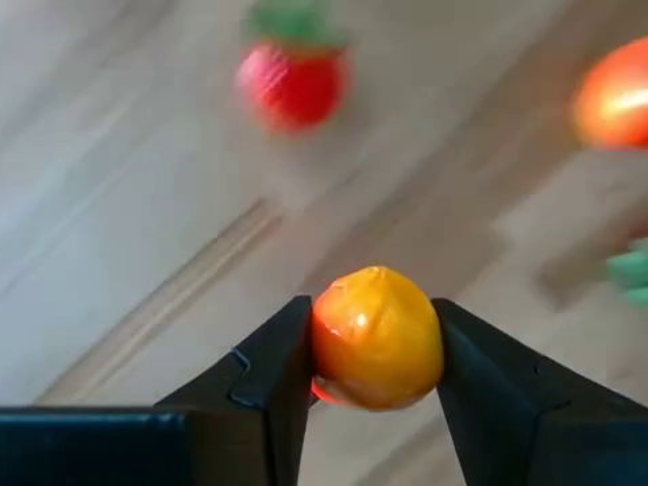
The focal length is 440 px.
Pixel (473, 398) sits 77mm from the camera.
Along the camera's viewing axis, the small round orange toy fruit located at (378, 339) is 88mm out.
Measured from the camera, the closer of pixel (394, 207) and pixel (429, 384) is pixel (429, 384).
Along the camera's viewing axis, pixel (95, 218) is 123mm out.
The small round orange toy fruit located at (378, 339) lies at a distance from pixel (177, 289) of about 70mm.
